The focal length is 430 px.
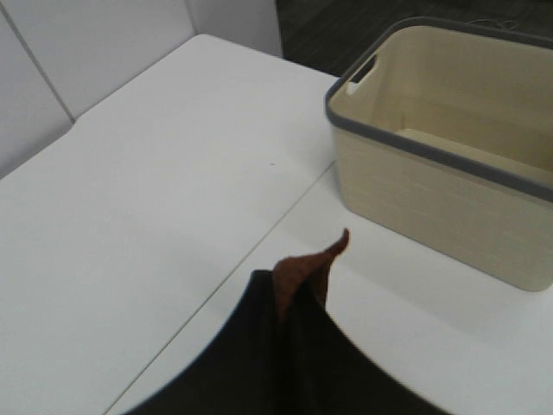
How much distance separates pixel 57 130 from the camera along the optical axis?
981 millimetres

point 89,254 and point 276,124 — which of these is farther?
point 276,124

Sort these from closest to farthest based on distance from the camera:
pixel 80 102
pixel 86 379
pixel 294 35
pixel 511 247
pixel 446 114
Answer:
1. pixel 511 247
2. pixel 86 379
3. pixel 446 114
4. pixel 80 102
5. pixel 294 35

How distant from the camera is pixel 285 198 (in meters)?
0.749

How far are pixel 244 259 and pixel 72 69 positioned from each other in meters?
0.610

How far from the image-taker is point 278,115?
0.901 m

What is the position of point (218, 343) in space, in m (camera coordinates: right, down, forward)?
(-0.011, 0.029, 0.080)

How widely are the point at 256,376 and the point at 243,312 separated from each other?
2.3 centimetres

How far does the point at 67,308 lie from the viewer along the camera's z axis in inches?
26.70

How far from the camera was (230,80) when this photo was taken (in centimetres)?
101.3

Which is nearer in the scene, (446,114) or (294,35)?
(446,114)

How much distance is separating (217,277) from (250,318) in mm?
596

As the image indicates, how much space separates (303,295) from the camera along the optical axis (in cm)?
10.0

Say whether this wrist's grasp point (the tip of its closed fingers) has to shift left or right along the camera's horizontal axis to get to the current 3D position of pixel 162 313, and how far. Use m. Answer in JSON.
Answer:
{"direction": "left", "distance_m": 0.168}

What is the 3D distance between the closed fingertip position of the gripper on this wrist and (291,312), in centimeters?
2.9

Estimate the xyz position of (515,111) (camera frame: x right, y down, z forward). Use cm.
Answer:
(36.6, -11.6, 65.5)

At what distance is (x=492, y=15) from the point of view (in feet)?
7.601

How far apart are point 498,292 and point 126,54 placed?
3.059 feet

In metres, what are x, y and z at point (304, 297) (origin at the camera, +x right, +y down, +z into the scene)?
(0.007, 0.025, 0.099)

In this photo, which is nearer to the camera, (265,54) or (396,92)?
(396,92)

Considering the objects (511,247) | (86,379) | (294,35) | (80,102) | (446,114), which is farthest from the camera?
(294,35)

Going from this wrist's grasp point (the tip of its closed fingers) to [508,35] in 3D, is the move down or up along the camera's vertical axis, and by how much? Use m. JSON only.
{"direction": "up", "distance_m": 0.242}

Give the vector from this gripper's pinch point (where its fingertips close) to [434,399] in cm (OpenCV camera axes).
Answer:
(18.8, 21.7, 38.8)

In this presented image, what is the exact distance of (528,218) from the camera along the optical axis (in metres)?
0.470

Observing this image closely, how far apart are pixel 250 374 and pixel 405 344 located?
1.782 ft

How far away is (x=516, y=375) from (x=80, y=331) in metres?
0.594

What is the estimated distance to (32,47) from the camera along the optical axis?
86.3 centimetres
